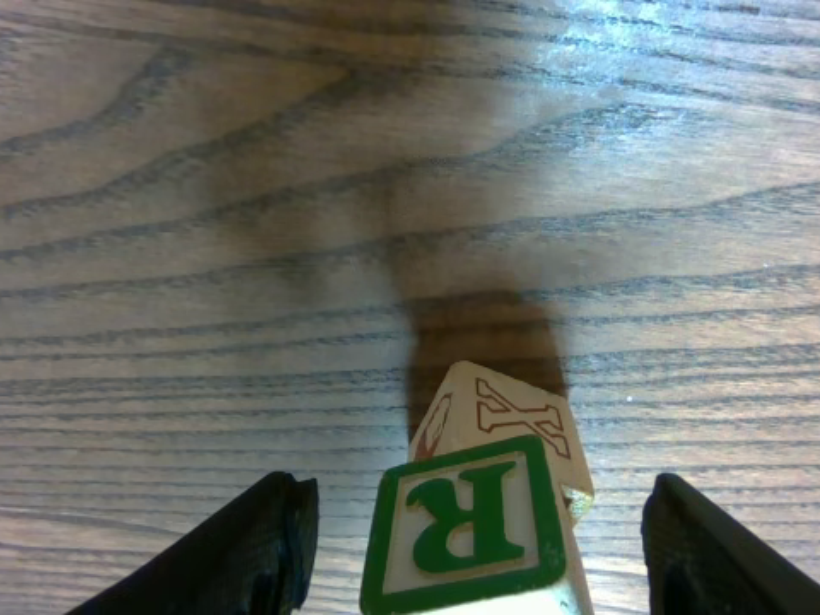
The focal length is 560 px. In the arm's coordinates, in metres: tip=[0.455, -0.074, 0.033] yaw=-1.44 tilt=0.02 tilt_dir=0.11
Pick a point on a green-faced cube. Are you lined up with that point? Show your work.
Green-faced cube: at (472, 545)
Spot straight below the gripper: (457, 439)
Offset right in the picture ≈ 0.002 m
Offset up in the picture ≈ 0.008 m (measured in the arm's xy plane; from this camera angle, the point appears below the landing spot)
Picture right, in the arm's axes = (cos(yaw), sin(yaw)) = (cos(-1.44), sin(-1.44)) = (0.130, -0.991)
Picture up, in the arm's axes = (-sin(yaw), cos(yaw)) = (0.991, 0.130)
Move = offset right × picture right + offset up × picture up = 0.002 × (0.130, -0.991) + 0.008 × (0.991, 0.130) = (0.008, -0.001) m
Goal = tip + move = (0.455, -0.074) + (0.008, -0.001) = (0.463, -0.075) m
Length of the move = √(0.008² + (-0.001)²) = 0.008 m
Lined up (within 0.02 m)? 0.008 < 0.02, so yes
